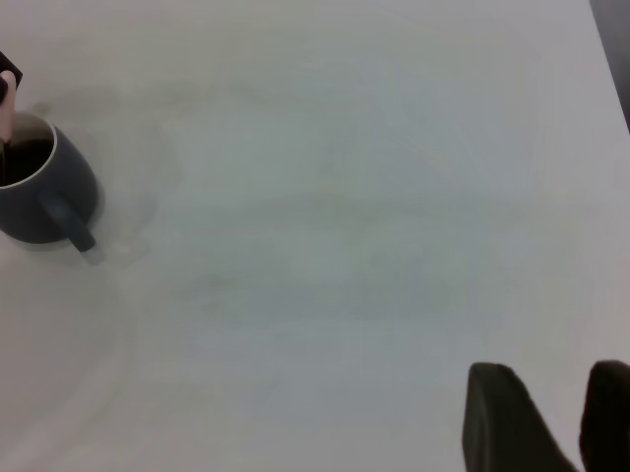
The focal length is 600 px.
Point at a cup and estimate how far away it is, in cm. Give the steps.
Position in the image: (49, 194)
Edges: (45, 242), (52, 125)
Size in the image = √((52 - 45)² + (242 - 125)²) = 117 px
Physical size ≈ 10.3 cm
Distance = focal length × physical size / size in the image = 600 × 10.3 / 117 = 52.8 cm
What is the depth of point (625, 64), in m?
0.99
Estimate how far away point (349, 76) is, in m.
0.63
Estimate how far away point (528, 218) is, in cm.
54.5
